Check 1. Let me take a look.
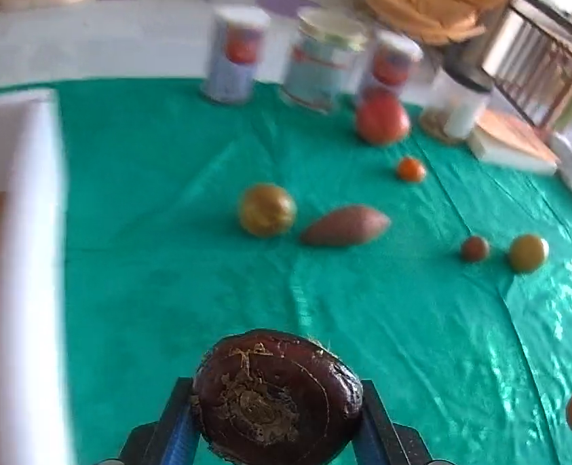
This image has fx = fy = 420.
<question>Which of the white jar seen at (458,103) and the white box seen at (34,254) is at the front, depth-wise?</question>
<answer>the white box</answer>
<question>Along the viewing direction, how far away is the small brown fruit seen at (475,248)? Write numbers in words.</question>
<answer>forty-one centimetres</answer>
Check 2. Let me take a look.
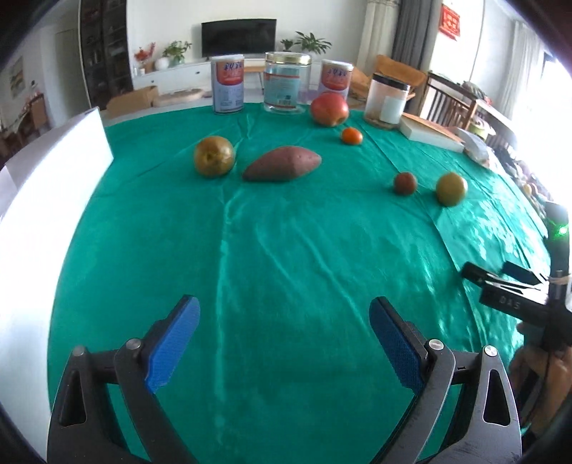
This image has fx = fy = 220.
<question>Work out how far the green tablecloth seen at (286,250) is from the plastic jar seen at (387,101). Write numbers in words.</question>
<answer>thirty-eight centimetres</answer>
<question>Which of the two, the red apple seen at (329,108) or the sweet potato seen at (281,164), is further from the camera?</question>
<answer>the red apple</answer>
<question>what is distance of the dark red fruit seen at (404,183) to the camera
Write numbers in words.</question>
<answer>twenty-three centimetres</answer>
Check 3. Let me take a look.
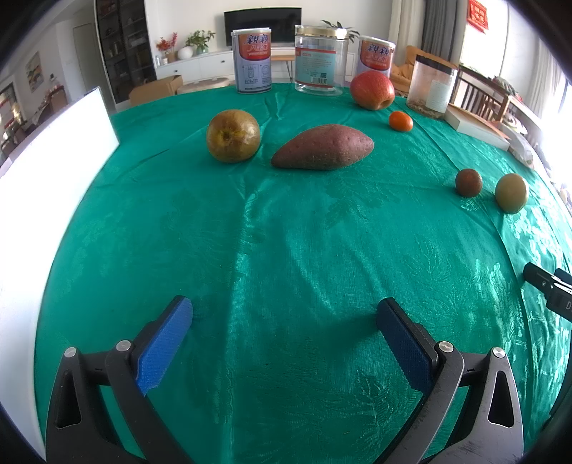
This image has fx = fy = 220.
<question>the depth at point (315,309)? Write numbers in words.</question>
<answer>eleven centimetres</answer>
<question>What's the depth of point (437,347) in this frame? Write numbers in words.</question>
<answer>six centimetres</answer>
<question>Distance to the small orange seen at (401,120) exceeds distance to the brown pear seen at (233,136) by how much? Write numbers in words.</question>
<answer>seven centimetres</answer>
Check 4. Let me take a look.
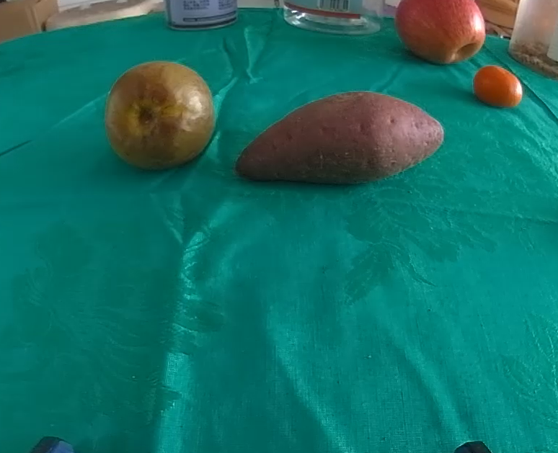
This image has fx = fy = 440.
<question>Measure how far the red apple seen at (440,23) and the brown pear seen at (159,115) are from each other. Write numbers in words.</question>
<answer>twenty-two centimetres</answer>
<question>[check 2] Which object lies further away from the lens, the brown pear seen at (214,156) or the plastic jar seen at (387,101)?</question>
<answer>the plastic jar</answer>
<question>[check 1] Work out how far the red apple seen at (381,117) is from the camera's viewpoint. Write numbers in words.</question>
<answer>forty-eight centimetres</answer>
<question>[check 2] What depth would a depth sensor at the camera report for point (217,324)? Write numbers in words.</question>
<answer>fourteen centimetres</answer>
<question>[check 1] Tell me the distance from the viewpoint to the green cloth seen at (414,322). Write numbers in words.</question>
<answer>thirty-five centimetres</answer>
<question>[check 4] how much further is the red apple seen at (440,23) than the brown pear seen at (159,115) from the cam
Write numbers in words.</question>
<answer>eleven centimetres</answer>
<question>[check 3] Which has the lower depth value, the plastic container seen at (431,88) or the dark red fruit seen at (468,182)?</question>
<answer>the dark red fruit</answer>
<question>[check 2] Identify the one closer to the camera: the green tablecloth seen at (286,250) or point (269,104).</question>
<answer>the green tablecloth seen at (286,250)</answer>
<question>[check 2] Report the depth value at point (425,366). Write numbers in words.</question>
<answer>six centimetres</answer>
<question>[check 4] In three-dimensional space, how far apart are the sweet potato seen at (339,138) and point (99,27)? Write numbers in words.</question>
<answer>thirty-two centimetres</answer>
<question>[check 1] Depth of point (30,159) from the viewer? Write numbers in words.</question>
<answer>twenty-four centimetres</answer>
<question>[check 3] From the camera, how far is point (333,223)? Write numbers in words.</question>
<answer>fourteen centimetres</answer>
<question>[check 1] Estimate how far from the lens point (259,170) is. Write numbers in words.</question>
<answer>forty-three centimetres</answer>
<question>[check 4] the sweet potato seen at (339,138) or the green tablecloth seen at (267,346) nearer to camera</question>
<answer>the green tablecloth</answer>
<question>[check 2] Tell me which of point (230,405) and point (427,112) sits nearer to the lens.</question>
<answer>point (230,405)</answer>
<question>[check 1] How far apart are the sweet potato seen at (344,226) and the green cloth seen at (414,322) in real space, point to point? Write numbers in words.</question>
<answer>ten centimetres</answer>
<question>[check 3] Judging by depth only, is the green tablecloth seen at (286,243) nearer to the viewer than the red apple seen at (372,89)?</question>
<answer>yes</answer>
